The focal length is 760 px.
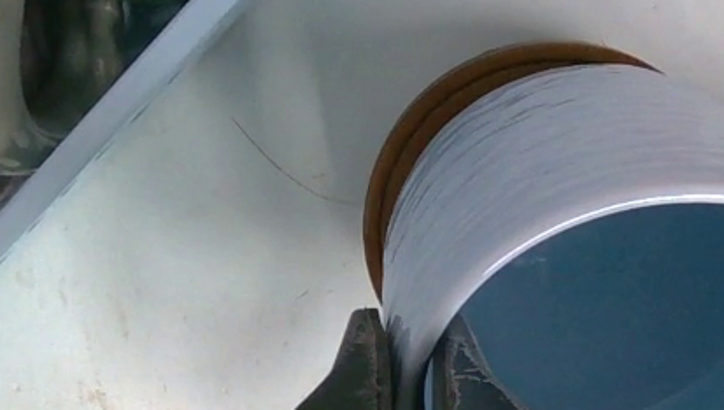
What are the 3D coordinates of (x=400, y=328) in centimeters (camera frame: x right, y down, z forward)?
(0.7, 2.0, 12.2)

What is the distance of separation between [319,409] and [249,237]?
144 mm

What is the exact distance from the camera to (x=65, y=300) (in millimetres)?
247

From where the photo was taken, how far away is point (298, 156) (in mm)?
226

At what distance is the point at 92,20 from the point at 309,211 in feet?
0.259

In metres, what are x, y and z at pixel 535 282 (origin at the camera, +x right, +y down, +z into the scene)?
(0.044, 0.020, 0.186)

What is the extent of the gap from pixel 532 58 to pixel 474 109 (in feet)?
0.074

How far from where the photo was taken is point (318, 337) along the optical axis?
24.3 cm

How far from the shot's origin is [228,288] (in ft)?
0.790

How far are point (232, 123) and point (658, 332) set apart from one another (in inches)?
5.16

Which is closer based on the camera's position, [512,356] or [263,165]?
[512,356]

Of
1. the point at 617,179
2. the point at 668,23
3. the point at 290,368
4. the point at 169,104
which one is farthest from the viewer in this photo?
the point at 290,368

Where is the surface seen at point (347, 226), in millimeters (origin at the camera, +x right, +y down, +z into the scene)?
(-4, 7, 231)

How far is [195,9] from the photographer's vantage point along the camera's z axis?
134 mm

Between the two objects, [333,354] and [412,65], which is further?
[333,354]

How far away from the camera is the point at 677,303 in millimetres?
175

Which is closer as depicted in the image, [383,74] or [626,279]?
[626,279]

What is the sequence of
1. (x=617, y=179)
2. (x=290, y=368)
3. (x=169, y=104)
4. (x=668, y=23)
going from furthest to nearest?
(x=290, y=368)
(x=169, y=104)
(x=668, y=23)
(x=617, y=179)

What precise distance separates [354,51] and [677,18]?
90mm

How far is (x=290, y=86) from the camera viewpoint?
0.722 ft

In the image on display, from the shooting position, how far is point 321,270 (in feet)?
0.773

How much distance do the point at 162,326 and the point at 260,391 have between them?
0.124ft

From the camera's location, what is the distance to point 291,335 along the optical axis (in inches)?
9.58
